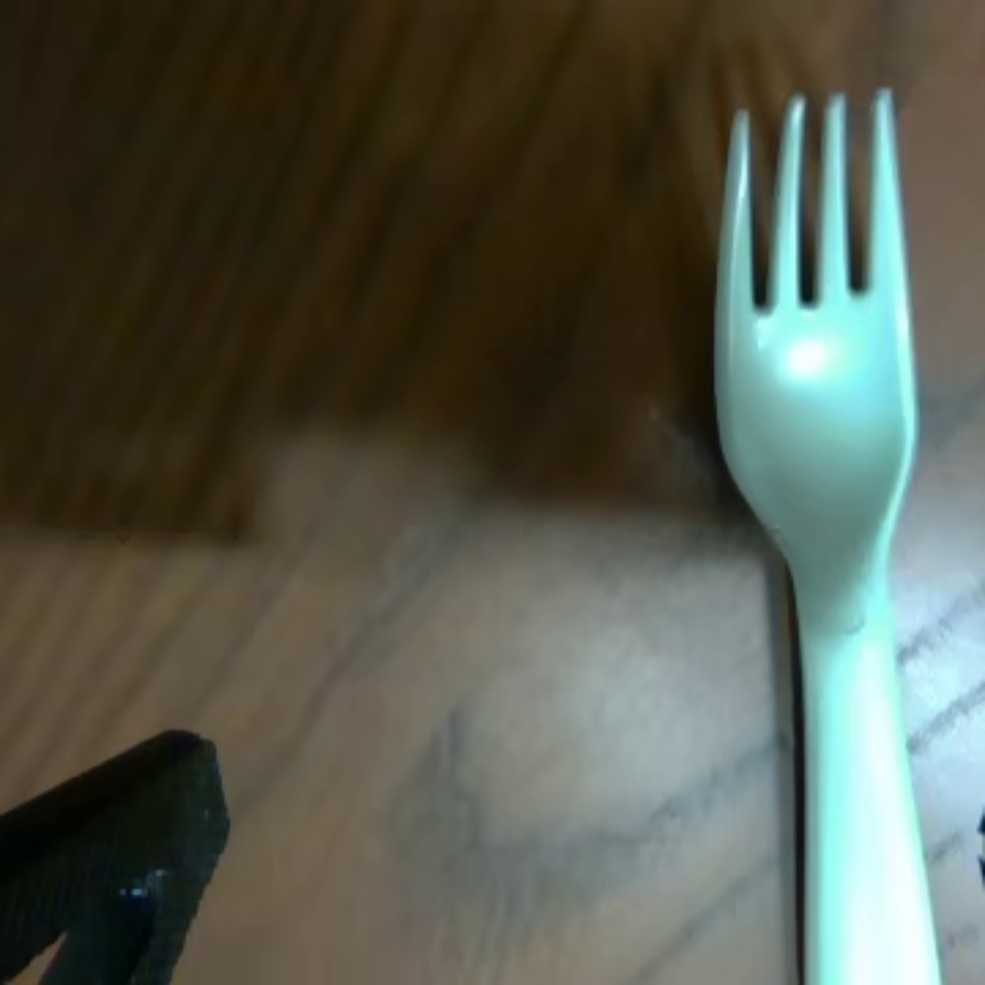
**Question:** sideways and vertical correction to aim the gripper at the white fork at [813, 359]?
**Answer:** 2.7 centimeters right and 3.9 centimeters up.

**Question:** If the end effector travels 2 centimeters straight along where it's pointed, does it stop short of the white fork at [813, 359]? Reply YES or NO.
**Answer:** YES.

